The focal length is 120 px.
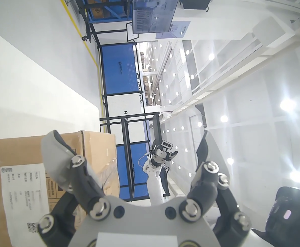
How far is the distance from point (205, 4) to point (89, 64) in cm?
292.1

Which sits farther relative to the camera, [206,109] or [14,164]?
[206,109]

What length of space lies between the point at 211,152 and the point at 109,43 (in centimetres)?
409.0

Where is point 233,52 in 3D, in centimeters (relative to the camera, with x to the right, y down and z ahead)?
(296.3, -253.1, 427.6)

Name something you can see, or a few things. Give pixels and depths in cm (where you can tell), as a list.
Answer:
- white label [23, 193]: 15.4 cm
- box [99, 148]

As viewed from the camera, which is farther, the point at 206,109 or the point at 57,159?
the point at 206,109

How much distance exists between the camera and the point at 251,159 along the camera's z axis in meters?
4.164

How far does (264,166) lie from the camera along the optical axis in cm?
381.6

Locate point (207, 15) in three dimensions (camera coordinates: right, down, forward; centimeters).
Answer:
(137.8, -258.6, 284.1)

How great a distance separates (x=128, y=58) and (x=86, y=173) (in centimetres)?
378.6

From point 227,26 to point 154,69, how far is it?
13.051 feet

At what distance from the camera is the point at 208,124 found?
5702 millimetres

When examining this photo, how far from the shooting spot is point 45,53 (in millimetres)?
1246

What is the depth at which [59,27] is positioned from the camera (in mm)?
1544

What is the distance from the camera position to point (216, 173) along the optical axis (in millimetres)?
75

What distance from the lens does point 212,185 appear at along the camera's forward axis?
0.068m

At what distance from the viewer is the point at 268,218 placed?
450 millimetres

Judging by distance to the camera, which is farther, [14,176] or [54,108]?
[54,108]
